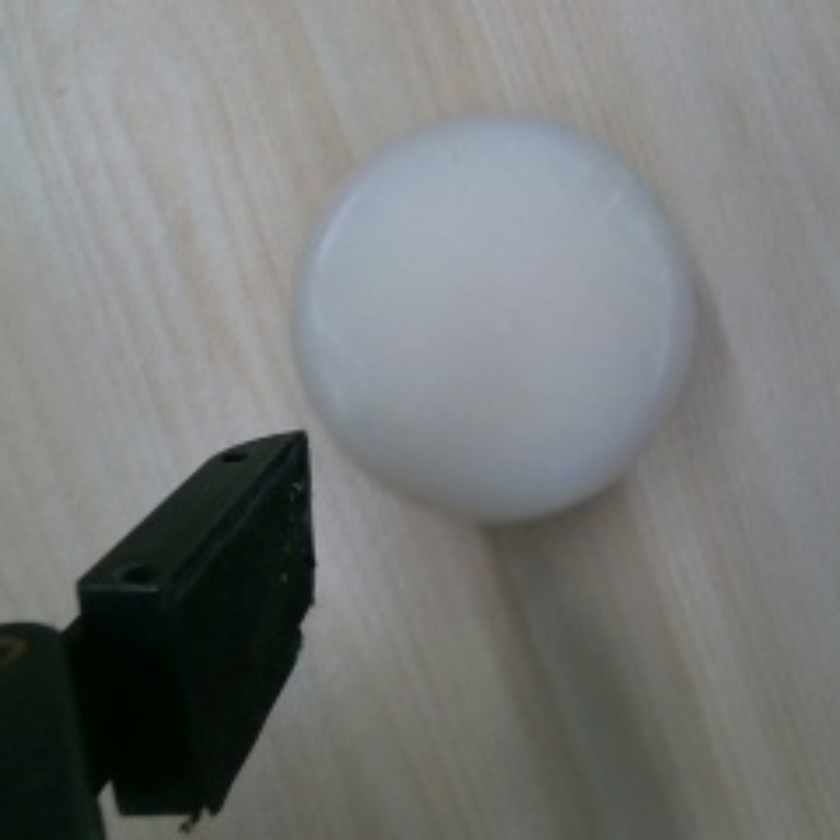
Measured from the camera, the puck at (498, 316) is 0.12 metres away.
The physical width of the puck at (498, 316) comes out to 0.06 metres.
